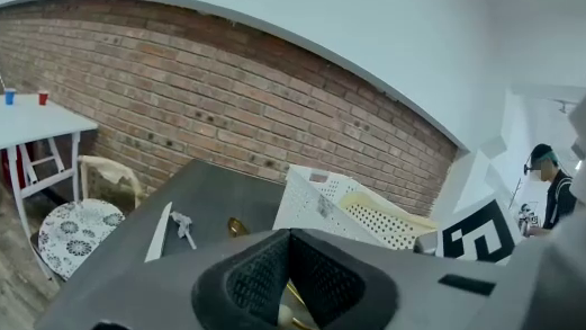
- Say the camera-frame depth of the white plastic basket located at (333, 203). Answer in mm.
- 298 mm
